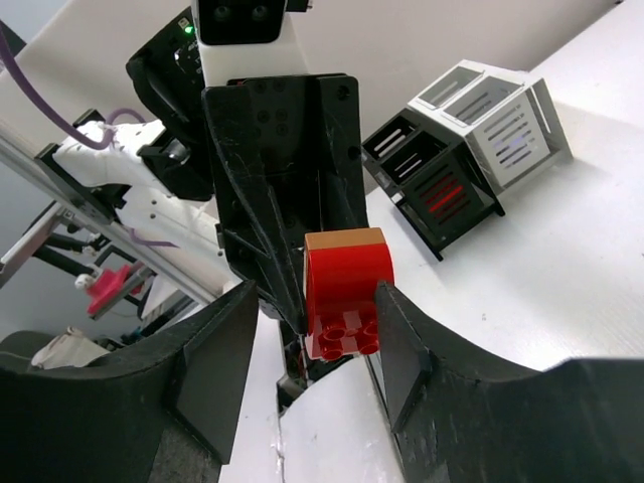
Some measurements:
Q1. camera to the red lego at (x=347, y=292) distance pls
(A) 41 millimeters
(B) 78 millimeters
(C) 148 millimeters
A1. (C) 148 millimeters

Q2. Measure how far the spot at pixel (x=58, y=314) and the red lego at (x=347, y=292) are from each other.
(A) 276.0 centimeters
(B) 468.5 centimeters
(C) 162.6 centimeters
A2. (A) 276.0 centimeters

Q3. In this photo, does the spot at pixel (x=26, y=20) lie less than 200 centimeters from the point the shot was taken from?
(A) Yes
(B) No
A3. (A) Yes

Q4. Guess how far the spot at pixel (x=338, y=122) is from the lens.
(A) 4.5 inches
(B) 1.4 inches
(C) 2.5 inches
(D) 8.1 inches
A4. (D) 8.1 inches

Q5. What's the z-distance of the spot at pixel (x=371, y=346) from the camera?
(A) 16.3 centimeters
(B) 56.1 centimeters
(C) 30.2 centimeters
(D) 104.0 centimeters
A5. (A) 16.3 centimeters

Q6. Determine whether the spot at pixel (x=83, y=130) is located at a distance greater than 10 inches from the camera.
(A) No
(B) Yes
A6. (B) Yes

